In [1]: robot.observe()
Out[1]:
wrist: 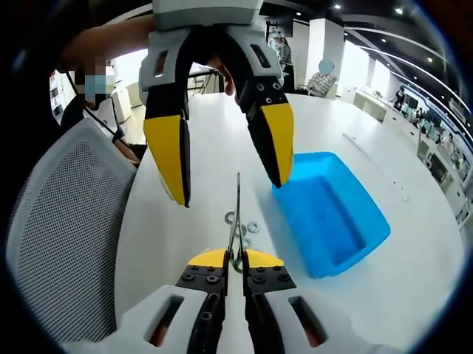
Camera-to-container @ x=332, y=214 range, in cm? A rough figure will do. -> Roughly 20 cm.
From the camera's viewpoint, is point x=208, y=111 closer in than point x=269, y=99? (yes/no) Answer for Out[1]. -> No.
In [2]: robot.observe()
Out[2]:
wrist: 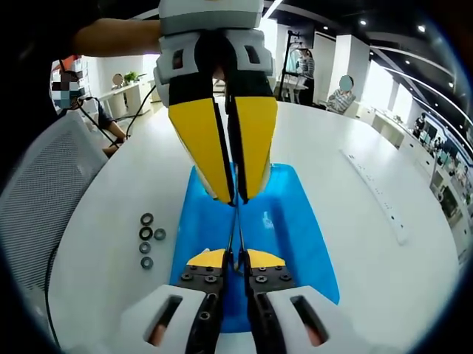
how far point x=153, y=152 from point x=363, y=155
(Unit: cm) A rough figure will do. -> My estimate is 56 cm.
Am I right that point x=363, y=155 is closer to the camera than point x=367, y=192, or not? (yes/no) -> No.
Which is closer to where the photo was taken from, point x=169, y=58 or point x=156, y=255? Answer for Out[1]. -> The closer one is point x=169, y=58.
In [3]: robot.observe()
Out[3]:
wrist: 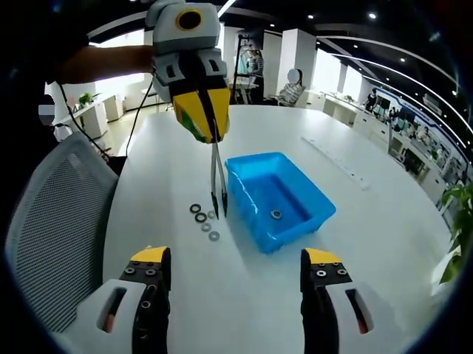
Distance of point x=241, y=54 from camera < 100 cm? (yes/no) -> No.
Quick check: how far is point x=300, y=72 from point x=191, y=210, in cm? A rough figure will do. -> roughly 231 cm
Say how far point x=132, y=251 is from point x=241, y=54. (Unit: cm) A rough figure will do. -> Best guess: 215 cm.
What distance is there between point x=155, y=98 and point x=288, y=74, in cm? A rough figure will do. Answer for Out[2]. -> Close to 349 cm.
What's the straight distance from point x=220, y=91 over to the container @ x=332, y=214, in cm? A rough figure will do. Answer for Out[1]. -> Close to 99 cm.
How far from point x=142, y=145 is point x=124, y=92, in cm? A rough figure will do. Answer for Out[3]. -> Roughly 449 cm in a straight line.
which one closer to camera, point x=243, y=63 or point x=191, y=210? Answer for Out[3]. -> Point x=191, y=210 is nearer the lens.
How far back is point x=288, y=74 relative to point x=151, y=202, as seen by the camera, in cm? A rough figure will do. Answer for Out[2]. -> Something like 123 cm.
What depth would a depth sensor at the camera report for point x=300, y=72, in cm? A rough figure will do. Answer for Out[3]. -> The camera is 166 cm from point x=300, y=72.
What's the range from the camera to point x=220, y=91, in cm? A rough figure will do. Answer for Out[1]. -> About 91 cm from the camera.
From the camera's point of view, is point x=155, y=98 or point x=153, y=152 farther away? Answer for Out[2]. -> Point x=155, y=98 sits farther back.
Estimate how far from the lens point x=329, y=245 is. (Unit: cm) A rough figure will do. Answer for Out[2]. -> Point x=329, y=245 sits about 16 cm away.
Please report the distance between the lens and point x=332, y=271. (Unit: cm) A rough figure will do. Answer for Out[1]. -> 10 cm or so.
